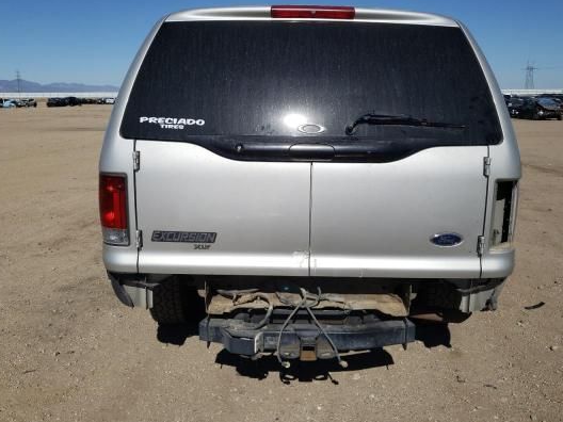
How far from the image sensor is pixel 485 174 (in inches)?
108

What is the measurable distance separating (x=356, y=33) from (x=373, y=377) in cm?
229

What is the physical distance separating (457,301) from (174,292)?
5.81 ft

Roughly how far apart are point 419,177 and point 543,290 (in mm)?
3153

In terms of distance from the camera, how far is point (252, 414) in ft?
10.4

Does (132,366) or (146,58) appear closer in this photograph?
(146,58)

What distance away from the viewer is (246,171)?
2.76m

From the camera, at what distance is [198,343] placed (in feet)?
13.3

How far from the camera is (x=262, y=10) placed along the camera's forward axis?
3.05m

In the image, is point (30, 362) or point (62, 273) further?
point (62, 273)

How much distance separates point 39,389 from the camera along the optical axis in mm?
3441

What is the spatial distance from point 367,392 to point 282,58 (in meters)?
2.20

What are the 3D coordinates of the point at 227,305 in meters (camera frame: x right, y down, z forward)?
(-0.33, 0.57, 3.15)

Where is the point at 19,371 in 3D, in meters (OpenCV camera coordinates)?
(-1.82, 1.12, 3.66)

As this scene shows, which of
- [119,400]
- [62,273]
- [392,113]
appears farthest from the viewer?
[62,273]

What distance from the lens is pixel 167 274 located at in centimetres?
294

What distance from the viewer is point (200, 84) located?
9.45ft

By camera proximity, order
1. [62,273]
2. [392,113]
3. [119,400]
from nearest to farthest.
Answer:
[392,113], [119,400], [62,273]

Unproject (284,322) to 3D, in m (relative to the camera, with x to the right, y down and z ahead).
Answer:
(0.02, 0.66, 3.07)

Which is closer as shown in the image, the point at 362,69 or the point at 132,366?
the point at 362,69

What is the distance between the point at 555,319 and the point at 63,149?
17.5 m

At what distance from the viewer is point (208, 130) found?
279cm

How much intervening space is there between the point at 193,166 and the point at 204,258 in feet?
1.70
